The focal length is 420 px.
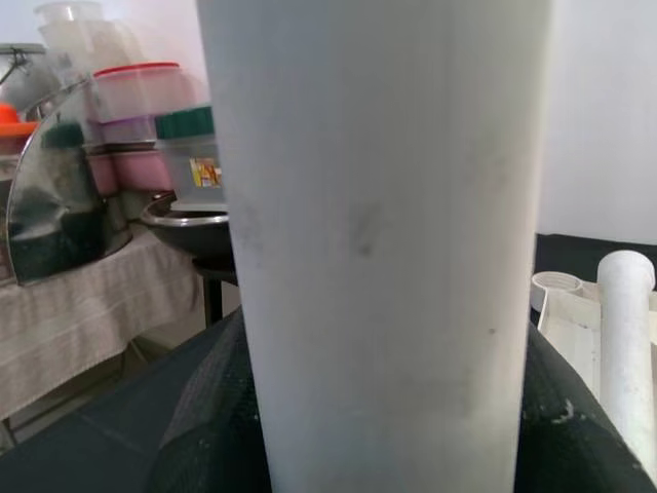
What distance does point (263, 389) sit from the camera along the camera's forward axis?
6.2 cm

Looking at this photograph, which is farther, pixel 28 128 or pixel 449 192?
pixel 28 128

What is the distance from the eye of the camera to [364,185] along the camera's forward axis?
0.051 m

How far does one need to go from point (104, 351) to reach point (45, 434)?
1.595ft

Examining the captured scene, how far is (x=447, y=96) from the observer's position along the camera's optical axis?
47 millimetres

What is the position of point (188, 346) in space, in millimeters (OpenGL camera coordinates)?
(-172, -130, -505)

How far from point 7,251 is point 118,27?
0.527 metres

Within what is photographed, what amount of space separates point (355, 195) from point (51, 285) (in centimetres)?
87.1

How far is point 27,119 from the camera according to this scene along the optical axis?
2.598 ft

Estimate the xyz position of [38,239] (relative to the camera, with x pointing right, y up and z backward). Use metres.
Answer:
(-0.516, 0.001, -0.734)

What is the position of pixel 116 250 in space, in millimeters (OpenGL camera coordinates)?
(-450, -20, -876)

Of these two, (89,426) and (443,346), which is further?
(89,426)

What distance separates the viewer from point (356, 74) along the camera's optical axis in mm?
47

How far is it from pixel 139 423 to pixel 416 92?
0.434 metres

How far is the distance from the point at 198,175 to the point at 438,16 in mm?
796

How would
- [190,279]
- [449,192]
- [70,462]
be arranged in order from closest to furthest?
[449,192], [70,462], [190,279]

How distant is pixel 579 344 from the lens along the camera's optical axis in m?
0.412

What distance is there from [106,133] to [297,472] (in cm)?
98.0

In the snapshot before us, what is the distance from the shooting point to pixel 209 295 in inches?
34.75

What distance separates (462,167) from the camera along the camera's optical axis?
50 mm

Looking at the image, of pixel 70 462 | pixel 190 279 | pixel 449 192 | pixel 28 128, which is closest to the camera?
pixel 449 192

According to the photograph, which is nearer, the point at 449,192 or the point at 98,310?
the point at 449,192

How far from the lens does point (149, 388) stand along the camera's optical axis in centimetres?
43.7
